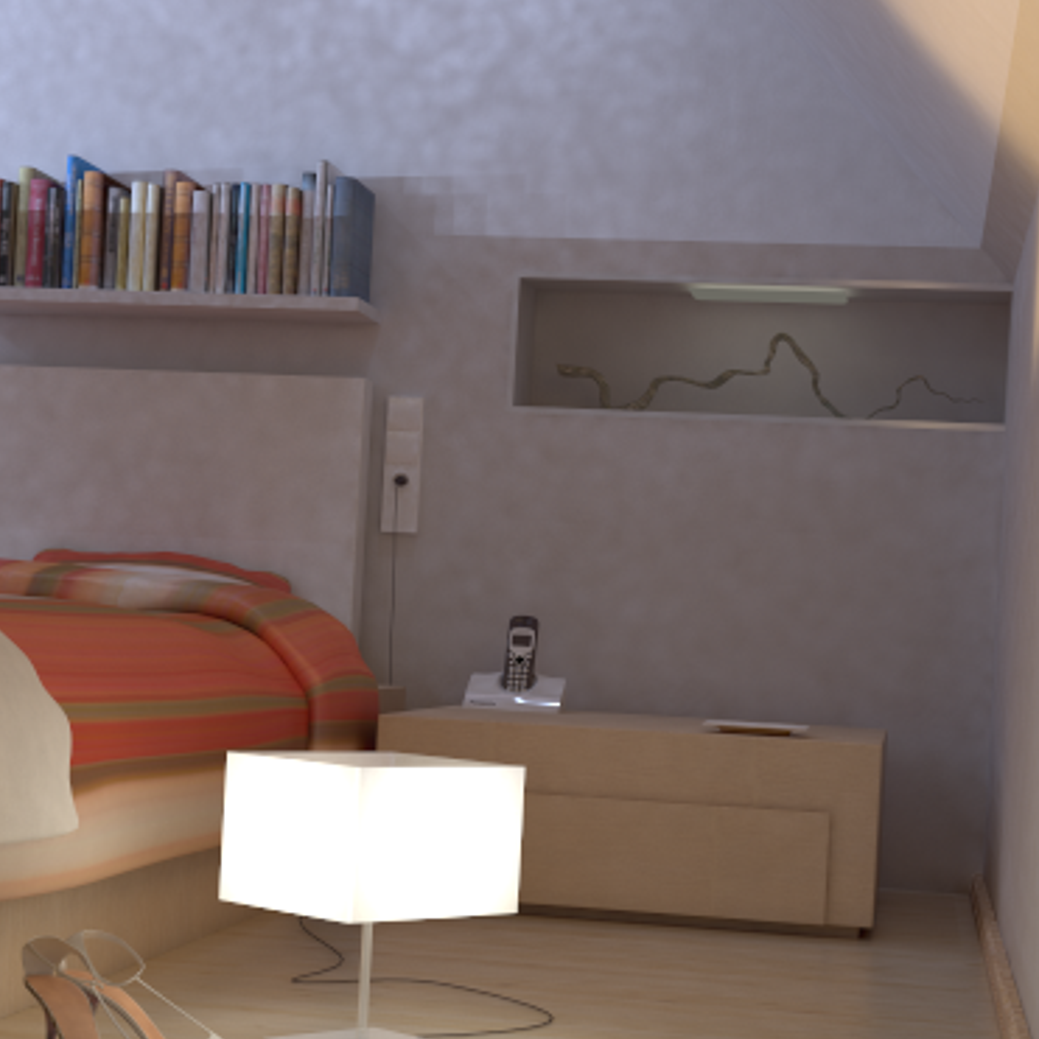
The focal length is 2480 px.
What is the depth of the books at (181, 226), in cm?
522.2
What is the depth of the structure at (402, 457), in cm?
524.2
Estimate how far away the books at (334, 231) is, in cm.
517.2
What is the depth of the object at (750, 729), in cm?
434.0
